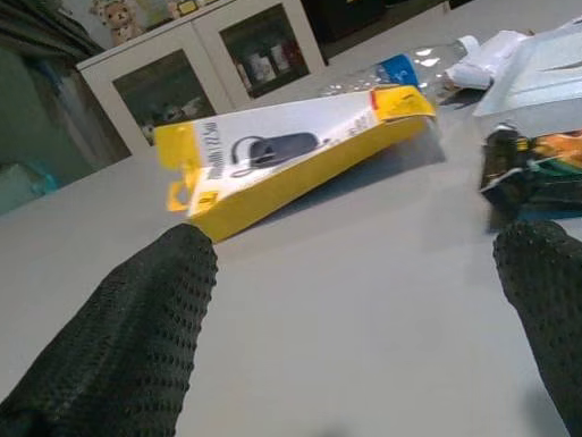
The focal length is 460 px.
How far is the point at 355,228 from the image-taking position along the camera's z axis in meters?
0.27

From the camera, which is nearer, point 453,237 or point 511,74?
point 453,237

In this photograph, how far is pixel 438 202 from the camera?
0.855 ft

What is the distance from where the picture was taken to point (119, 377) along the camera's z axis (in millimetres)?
65

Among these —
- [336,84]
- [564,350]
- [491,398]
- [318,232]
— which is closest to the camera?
[564,350]

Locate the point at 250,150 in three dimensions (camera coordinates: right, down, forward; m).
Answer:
(-0.032, -0.054, 0.368)

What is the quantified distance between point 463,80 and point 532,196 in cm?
18.7

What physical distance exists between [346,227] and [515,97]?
0.13 m

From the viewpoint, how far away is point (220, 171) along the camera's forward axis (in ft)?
1.19

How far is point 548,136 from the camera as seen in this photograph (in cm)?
20.1

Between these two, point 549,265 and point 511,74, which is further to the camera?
point 511,74

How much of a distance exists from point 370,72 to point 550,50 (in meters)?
0.15

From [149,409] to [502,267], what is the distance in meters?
0.08

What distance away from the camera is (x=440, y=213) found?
0.25 metres

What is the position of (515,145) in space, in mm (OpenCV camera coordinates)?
(105, -34, 208)

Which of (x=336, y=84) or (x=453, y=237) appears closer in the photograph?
(x=453, y=237)

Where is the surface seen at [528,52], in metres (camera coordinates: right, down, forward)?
(0.175, -0.122, 0.326)

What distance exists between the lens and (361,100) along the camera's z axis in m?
0.37

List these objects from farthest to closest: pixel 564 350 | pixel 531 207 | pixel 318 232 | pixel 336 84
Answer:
pixel 336 84
pixel 318 232
pixel 531 207
pixel 564 350

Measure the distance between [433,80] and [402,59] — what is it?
33mm

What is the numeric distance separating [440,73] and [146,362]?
38.8 centimetres

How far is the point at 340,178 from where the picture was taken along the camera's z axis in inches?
13.30

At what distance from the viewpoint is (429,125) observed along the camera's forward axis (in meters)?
0.30
